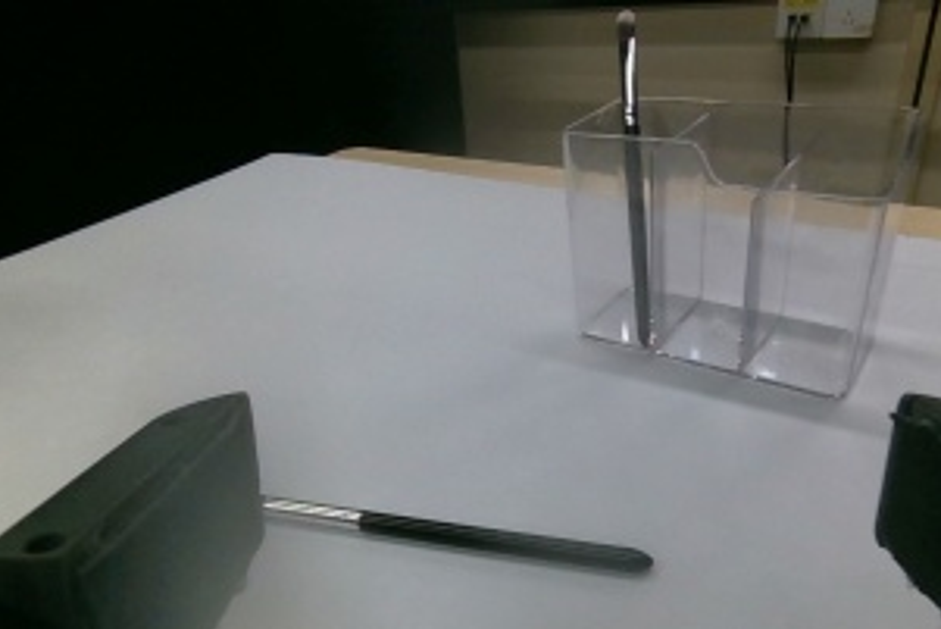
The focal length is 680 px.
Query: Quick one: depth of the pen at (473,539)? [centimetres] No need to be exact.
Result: 23 cm
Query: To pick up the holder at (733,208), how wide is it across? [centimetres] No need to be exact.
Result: 13 cm
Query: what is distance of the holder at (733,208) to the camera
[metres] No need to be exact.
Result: 0.25 m
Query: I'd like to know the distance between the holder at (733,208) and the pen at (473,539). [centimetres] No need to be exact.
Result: 15 cm
